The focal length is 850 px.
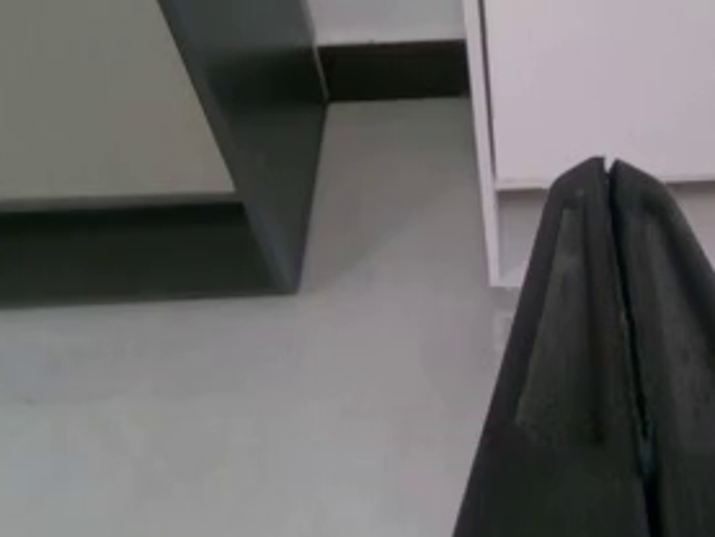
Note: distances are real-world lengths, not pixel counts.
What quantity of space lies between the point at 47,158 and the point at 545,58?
0.36 m

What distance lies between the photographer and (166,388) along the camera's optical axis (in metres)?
0.74

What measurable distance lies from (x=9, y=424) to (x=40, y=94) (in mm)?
281

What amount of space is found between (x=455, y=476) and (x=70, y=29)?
0.40 metres

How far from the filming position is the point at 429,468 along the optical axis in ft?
2.12

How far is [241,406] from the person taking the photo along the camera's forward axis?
71.3cm

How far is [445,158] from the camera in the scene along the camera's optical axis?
32.84 inches

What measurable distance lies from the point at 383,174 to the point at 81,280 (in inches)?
10.97

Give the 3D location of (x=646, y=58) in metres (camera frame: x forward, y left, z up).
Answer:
(0.518, -0.185, 0.136)

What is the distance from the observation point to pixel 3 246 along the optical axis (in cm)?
82.1

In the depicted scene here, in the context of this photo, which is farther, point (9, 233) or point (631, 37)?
point (9, 233)

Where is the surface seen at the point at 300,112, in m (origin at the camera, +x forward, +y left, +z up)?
(0.805, 0.049, 0.144)

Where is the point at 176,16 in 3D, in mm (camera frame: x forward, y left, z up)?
(543, 106, 154)

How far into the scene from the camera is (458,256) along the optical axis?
2.498ft

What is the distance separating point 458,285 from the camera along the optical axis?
74.2 cm

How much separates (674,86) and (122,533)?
50.4cm

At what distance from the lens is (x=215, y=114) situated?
604 mm

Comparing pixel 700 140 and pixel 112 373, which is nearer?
pixel 700 140

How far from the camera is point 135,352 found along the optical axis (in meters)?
0.76

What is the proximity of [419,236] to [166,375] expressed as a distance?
24.1 centimetres

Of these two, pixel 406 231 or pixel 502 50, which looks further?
pixel 406 231
